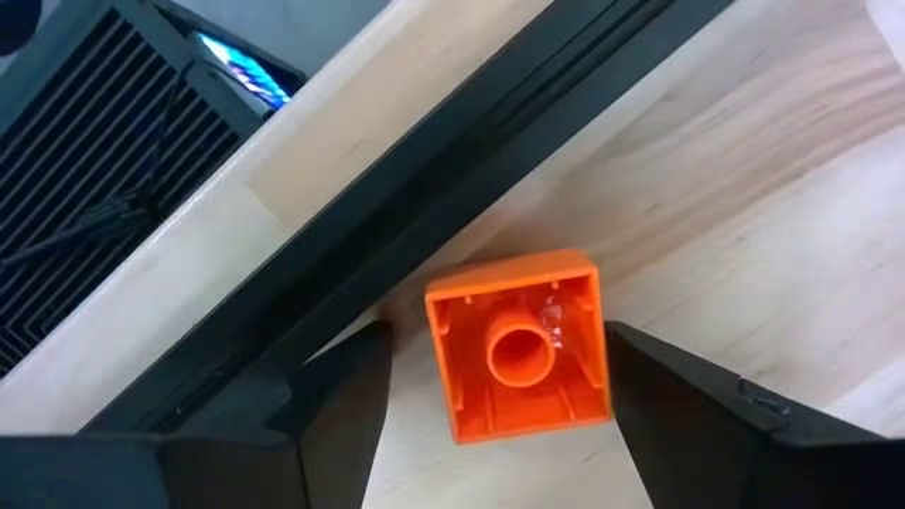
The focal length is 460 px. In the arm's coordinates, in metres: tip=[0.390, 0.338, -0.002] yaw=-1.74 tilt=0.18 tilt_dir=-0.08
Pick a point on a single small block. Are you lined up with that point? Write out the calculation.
Single small block: pixel (519, 364)
Going straight down, the gripper lands at: (499, 338)
Error right in the picture ≈ 0.003 m
Error up in the picture ≈ 0.001 m
Picture right, in the arm's axes = (cos(yaw), sin(yaw)) = (cos(-1.74), sin(-1.74)) = (-0.168, -0.986)
Picture up, in the arm's axes = (-sin(yaw), cos(yaw)) = (0.986, -0.168)
Move = error right × picture right + error up × picture up = 0.003 × (-0.168, -0.986) + 0.001 × (0.986, -0.168) = (0.000, -0.003) m
Goal = tip + move = (0.390, 0.338) + (0.000, -0.003) = (0.390, 0.335) m
Length of the move = √(0.000² + (-0.003)²) = 0.003 m
Lined up (within 0.02 m)? 0.003 < 0.02, so yes
